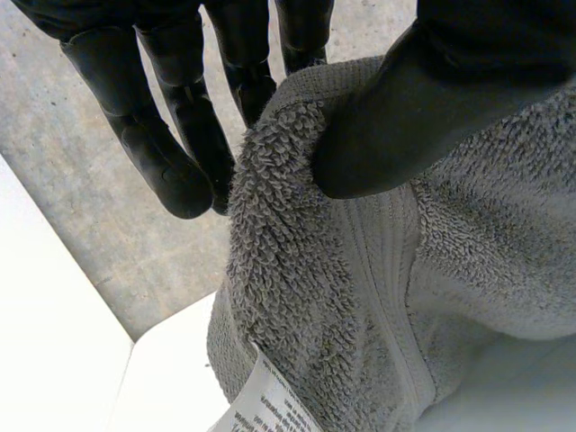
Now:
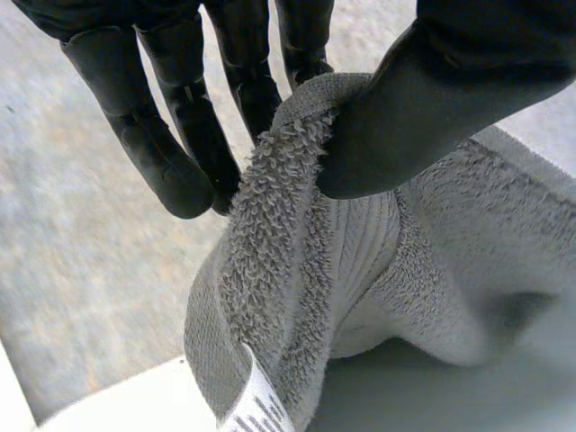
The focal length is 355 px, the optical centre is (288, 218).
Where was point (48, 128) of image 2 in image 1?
[87, 115]
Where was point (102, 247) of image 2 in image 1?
[151, 208]
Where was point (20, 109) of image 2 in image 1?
[60, 102]
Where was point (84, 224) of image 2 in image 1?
[133, 192]
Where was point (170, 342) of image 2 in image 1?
[217, 276]
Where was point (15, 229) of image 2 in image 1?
[82, 202]
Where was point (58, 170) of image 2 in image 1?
[103, 150]
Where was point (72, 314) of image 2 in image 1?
[139, 262]
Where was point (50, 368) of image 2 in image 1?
[132, 302]
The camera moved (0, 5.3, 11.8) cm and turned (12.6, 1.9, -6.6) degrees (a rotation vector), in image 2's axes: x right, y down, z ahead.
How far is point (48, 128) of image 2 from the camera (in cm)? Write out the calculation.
Same point in image 1: (87, 115)
Lens distortion: small
With the camera's turn undone = (87, 115) rotated by (-12.6, -1.9, 6.6) degrees = (89, 172)
Disparity in y = 172 - 128 = 44 px
Pixels from centre = 172 - 218 = -46 px
Depth = (focal length * move down - pixels from centre * move ahead) / disparity = (355 * 5.3 - (-46) * 11.8) / 44 = (1881.5 - (-542.8)) / 44 = 2424.3 / 44 = 55.1 cm
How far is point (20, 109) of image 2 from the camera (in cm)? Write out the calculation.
Same point in image 1: (60, 102)
Lens distortion: small
With the camera's turn undone = (60, 102) rotated by (-12.6, -1.9, 6.6) degrees = (66, 157)
Disparity in y = 157 - 109 = 48 px
Pixels from centre = 157 - 218 = -61 px
Depth = (focal length * move down - pixels from centre * move ahead) / disparity = (355 * 5.3 - (-61) * 11.8) / 48 = (1881.5 - (-719.8)) / 48 = 2601.3 / 48 = 54.2 cm
